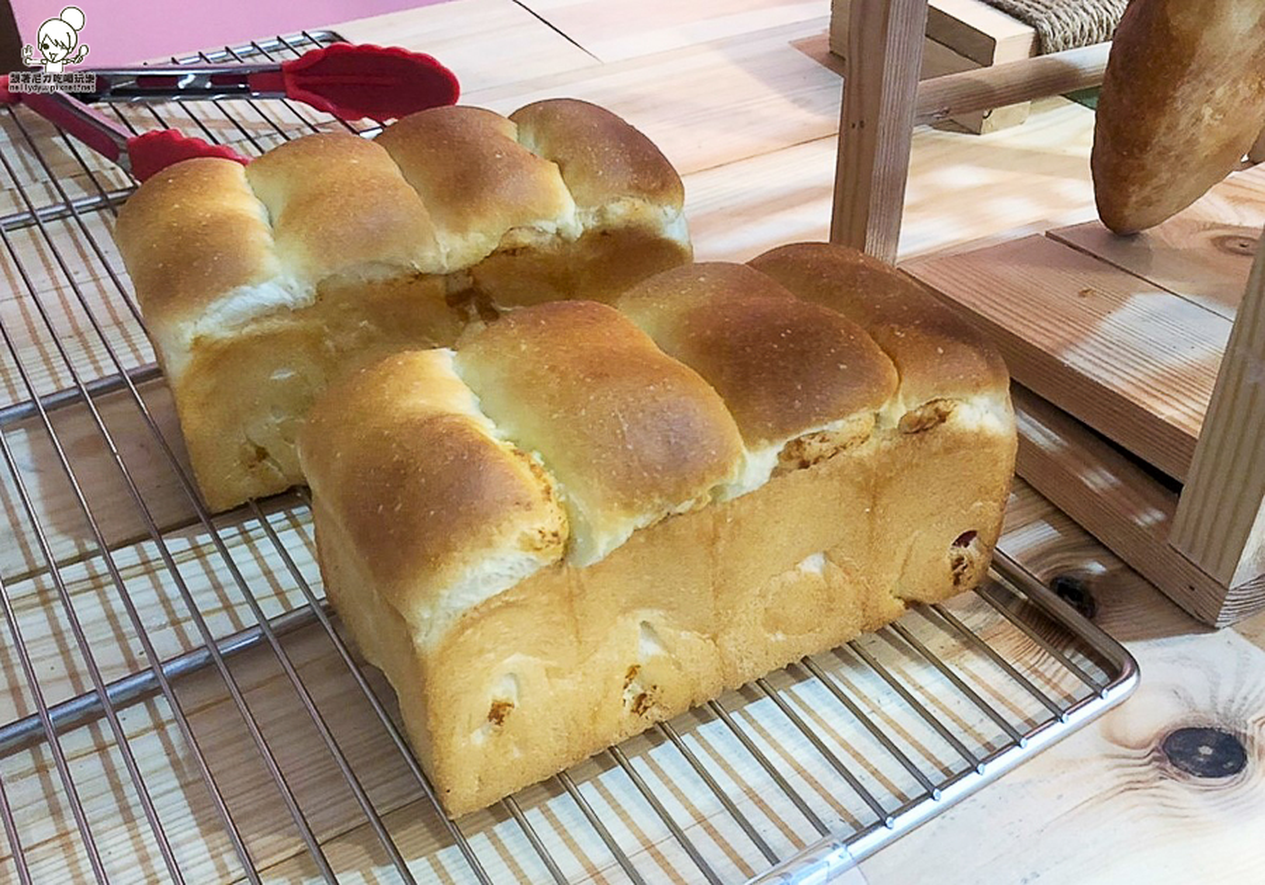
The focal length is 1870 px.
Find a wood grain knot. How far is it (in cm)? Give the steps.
Pixel: (1205, 752)
Endpoints: (1160, 745), (1246, 759)
Size in pixels = √((1246 - 1160)² + (759 - 745)²) = 87 px
Actual size ≈ 2.4 cm
Distance from the camera = focal length · actual size / size in pixels = 1870 · 2.4 / 87 = 51.6 cm
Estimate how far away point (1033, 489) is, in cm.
60.6
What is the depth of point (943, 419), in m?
0.53
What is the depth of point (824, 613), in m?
0.54
